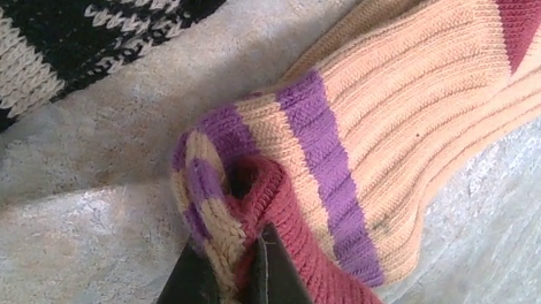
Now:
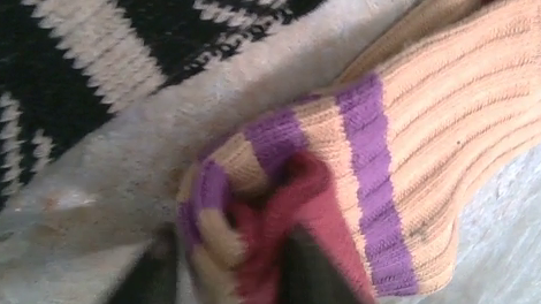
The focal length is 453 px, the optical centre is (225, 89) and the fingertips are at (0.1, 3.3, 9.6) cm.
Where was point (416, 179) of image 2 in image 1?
[377, 175]
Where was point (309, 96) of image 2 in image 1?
[250, 93]
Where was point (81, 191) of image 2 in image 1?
[4, 194]
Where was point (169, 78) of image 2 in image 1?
[69, 83]
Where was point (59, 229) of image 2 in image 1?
out of view
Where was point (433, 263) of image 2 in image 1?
[396, 253]
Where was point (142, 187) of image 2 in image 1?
[68, 189]
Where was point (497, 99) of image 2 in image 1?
[454, 91]
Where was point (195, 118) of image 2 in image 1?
[116, 121]
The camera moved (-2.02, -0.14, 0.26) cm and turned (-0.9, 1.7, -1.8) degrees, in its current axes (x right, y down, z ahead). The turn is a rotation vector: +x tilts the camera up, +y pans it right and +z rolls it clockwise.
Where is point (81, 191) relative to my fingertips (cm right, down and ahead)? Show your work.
Same point in image 1: (4, 194)
Lens distortion: small
Corrected for the turn = (4, 194) rotated by (0.9, -1.7, 1.8) degrees = (-15, 181)
Parallax in x = -15 − 81 = -96 px
Pixels from centre = -15 − 225 = -240 px
Depth = (focal length × move right − pixels from centre × move ahead) ÷ parallax = (453 × (-2.02) − (-240) × 0.26) ÷ (-96) = (-915.06 − (-62.4)) ÷ (-96) = -852.66 ÷ (-96) = 8.9 cm
Right of the camera = (x − centre x) × depth ÷ focal length = (81 − 225) × 8.9 ÷ 453 = -2.8 cm
Down from the camera = (y − centre y) × depth ÷ focal length = (191 − 89) × 8.9 ÷ 453 = 2.0 cm
Offset = (right, down, depth) − fingertips = (-2.8, 2.0, 8.9) − (0.1, 3.3, 9.6) = (-2.9, -1.3, -0.7) cm
Between the fingers? maybe
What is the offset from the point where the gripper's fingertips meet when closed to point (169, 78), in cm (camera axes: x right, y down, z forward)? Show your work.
Same point in image 1: (69, 83)
Lens distortion: small
Corrected for the turn = (69, 83) rotated by (0.9, -1.7, 1.8) degrees = (54, 71)
Parallax in x = 54 − 169 = -115 px
Pixels from centre = 54 − 225 = -171 px
Depth = (focal length × move right − pixels from centre × move ahead) ÷ parallax = (453 × (-2.02) − (-171) × 0.26) ÷ (-115) = (-915.06 − (-44.46)) ÷ (-115) = -870.6 ÷ (-115) = 7.6 cm
Right of the camera = (x − centre x) × depth ÷ focal length = (169 − 225) × 7.6 ÷ 453 = -0.9 cm
Down from the camera = (y − centre y) × depth ÷ focal length = (78 − 89) × 7.6 ÷ 453 = -0.2 cm
Offset = (right, down, depth) − fingertips = (-0.9, -0.2, 7.6) − (0.1, 3.3, 9.6) = (-1.0, -3.5, -2.0) cm
Between the fingers? no
